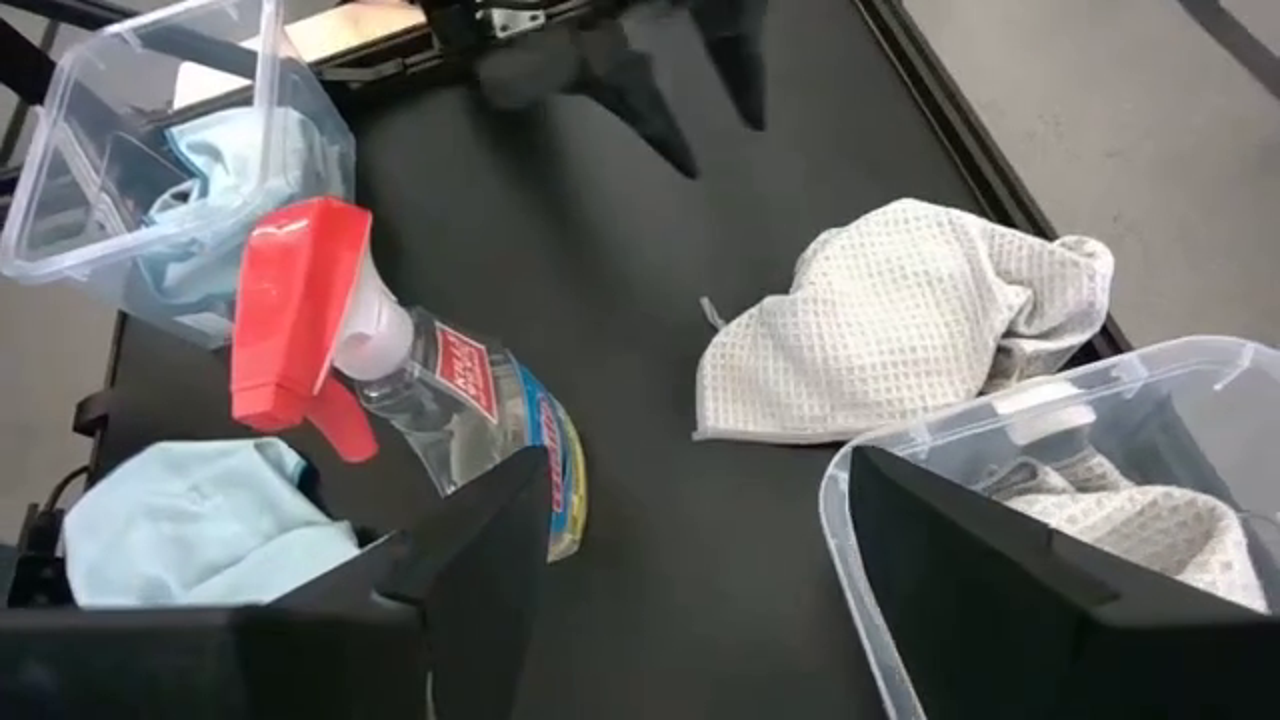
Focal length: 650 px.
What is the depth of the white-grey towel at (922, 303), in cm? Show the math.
Physical size ≈ 25.2 cm
Edges: (698, 377), (1103, 244)
Size in the image = sqrt((1103 - 698)^2 + (377 - 244)^2) = 426 px
Depth = focal length * physical size / size in the image = 650 * 25.2 / 426 = 38.5 cm
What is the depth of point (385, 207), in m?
0.586
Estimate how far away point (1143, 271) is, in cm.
132.8
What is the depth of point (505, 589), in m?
0.079
